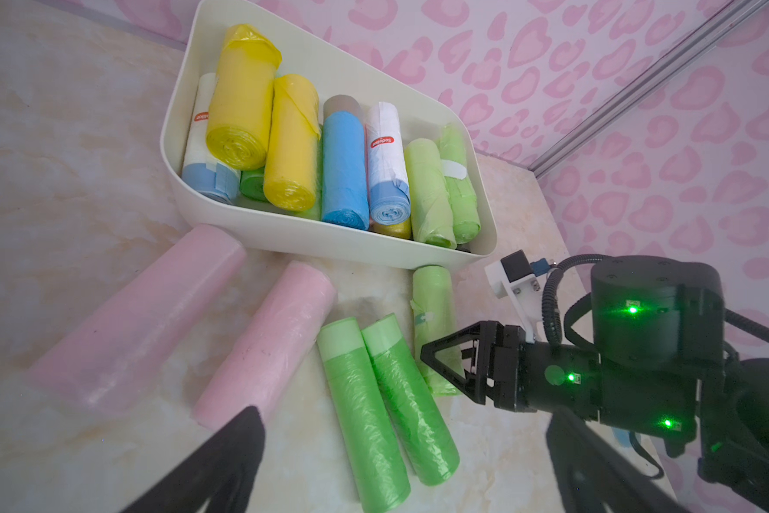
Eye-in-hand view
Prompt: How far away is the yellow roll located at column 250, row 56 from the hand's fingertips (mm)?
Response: about 323 millimeters

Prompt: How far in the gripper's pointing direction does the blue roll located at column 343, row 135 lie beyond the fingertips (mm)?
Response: about 261 millimeters

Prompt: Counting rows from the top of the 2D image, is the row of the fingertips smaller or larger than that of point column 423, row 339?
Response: larger

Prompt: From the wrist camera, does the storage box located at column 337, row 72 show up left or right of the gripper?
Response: left

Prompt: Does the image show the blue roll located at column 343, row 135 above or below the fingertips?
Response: above

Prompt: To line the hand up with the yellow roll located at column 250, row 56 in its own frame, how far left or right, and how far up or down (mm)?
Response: 145 millimeters to the left, then 123 millimeters up

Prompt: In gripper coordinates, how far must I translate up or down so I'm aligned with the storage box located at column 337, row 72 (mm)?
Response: 119 millimeters up

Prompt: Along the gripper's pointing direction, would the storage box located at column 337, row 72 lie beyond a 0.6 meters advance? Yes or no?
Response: no

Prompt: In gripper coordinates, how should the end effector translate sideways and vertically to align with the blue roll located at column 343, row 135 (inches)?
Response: 2.5 inches to the left, then 2.2 inches up

